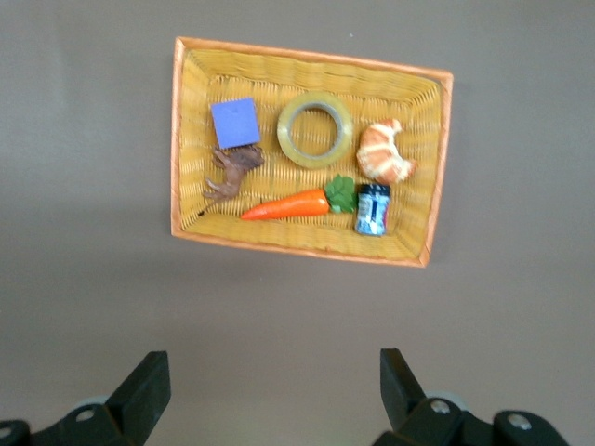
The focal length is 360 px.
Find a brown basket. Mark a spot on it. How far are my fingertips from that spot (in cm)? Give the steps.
Where the fingertips would meet: pixel (275, 355), depth: about 16.4 cm
Brown basket: pixel (214, 72), depth: about 53.6 cm
Ahead = object depth - fingertip depth = 53.6 - 16.4 = 37.2 cm
Right of the fingertips: about -11.7 cm
Down from the fingertips: about -28.8 cm
Distance = sqrt(ahead^2 + right^2 + down^2) = sqrt(37.2^2 + (-11.7)^2 + (-28.8)^2) = 48.5 cm
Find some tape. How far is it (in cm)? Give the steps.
Pixel: (314, 99)
Opposite edges: (281, 146), (349, 112)
Size in the image = sqrt((349 - 281)^2 + (146 - 112)^2) = 76 px
Physical size: about 11.2 cm
Depth = focal length * physical size / size in the image = 360 * 11.2 / 76 = 53.1 cm
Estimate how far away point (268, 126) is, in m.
0.568
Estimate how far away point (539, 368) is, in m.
0.630
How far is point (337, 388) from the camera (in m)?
0.631
